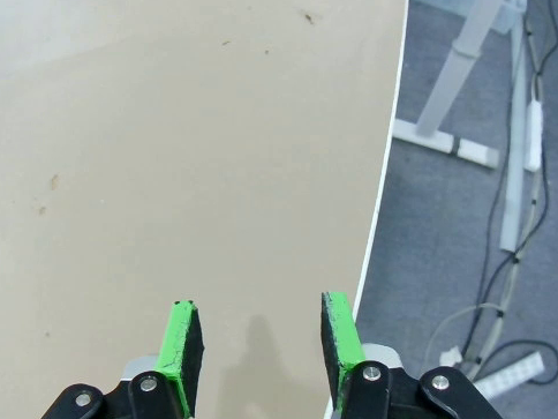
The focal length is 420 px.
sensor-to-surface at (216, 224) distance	26 cm.
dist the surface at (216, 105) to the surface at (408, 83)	116 cm.
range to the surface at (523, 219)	112 cm.
